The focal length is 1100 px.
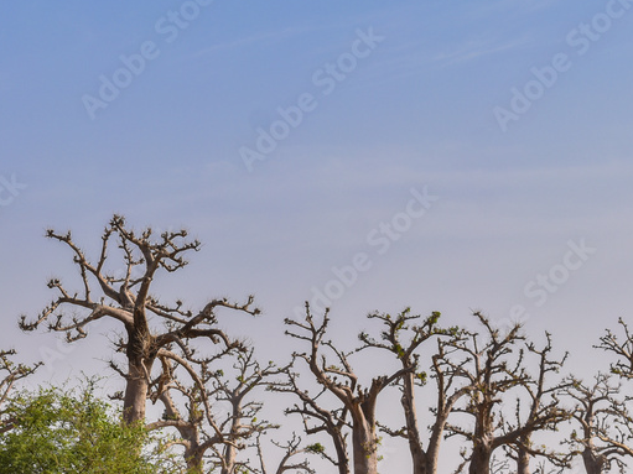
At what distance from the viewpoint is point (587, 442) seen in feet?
163

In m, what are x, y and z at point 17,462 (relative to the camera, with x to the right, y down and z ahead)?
(-4.73, 3.58, 16.95)

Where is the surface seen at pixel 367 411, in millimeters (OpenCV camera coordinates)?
(1692, 5865, 36788)

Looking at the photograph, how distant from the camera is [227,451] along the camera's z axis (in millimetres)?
56268

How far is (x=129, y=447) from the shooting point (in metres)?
18.0

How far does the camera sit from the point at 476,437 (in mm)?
41231

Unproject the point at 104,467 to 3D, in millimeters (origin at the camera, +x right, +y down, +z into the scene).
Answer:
(-3430, 3740, 17445)

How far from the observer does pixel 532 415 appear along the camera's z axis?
132ft

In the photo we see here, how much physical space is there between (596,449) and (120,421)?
33.0 meters

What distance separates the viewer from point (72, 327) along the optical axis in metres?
30.5

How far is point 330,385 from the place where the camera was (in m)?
36.4

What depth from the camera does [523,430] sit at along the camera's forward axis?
129 ft

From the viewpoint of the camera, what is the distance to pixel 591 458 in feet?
201
